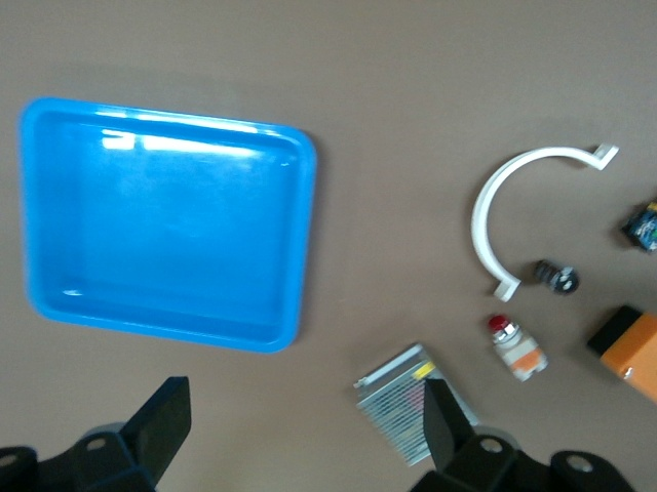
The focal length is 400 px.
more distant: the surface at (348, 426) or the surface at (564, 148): surface at (348, 426)
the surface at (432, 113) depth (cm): 44
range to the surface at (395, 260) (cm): 48
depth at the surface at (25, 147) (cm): 45
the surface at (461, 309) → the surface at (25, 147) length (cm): 54
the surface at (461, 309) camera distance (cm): 49
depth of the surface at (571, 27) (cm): 41
